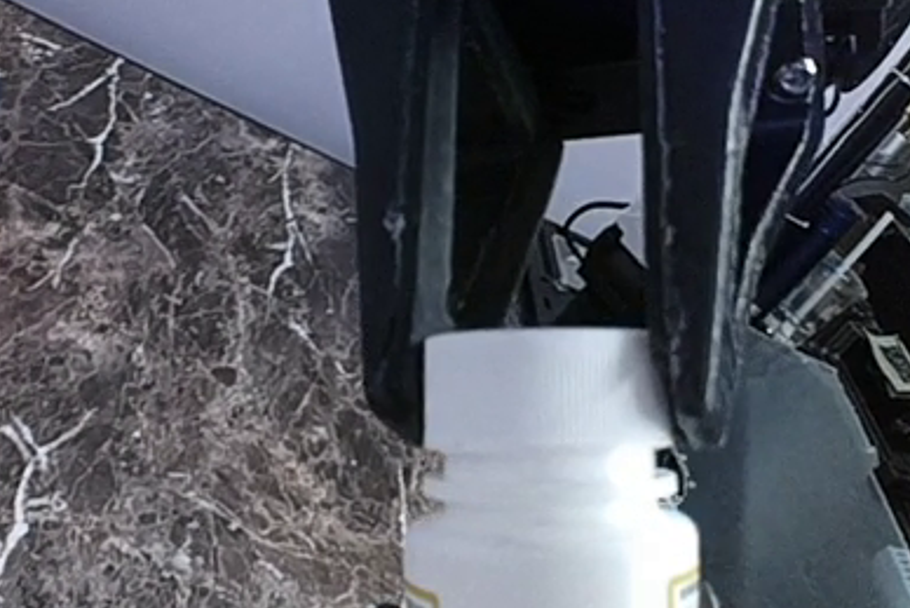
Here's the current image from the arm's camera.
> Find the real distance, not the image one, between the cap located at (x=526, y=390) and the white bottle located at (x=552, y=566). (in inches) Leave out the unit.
0.7
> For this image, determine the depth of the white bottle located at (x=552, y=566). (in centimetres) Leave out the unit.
7.2
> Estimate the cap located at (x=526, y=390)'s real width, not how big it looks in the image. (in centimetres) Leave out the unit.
1.2
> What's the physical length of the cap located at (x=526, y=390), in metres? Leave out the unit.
0.025
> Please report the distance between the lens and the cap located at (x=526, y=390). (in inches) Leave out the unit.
3.1
